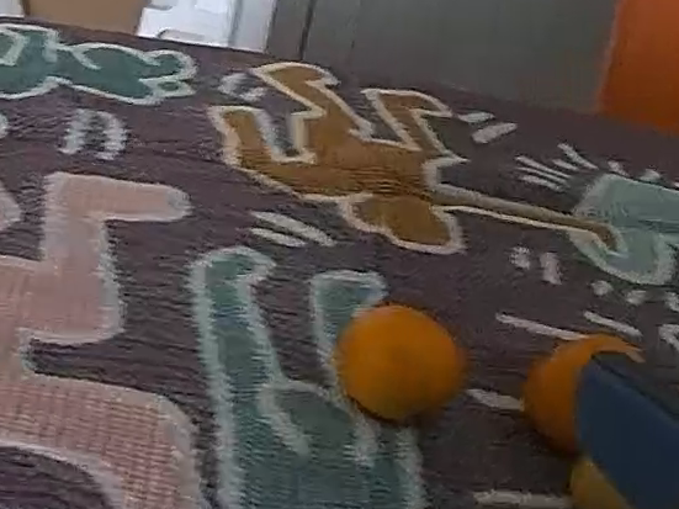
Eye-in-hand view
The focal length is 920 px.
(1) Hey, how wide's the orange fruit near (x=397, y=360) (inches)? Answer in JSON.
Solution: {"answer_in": 1.4}
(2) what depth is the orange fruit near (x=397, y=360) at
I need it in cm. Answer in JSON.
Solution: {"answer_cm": 26.4}
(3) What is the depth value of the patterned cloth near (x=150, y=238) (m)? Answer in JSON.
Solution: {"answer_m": 0.337}
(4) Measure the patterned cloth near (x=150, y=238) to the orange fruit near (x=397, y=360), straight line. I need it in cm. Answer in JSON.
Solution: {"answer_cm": 11.4}
